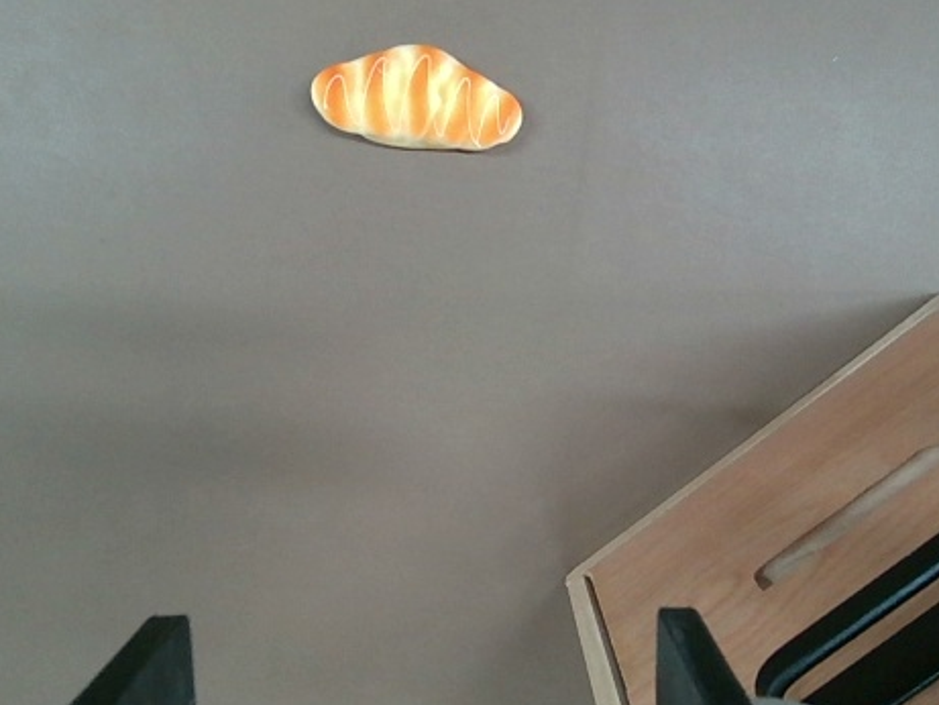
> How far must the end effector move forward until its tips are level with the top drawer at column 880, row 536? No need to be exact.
approx. 20 centimeters
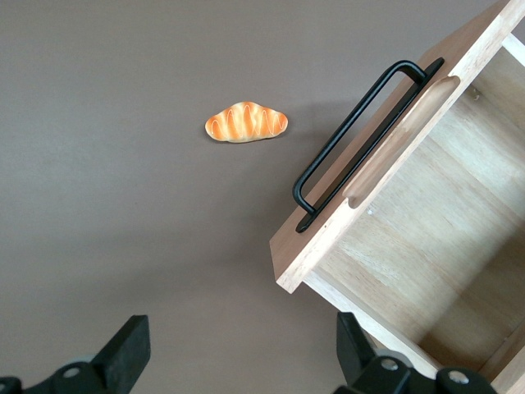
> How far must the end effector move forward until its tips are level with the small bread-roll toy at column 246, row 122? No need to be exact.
approx. 38 centimeters
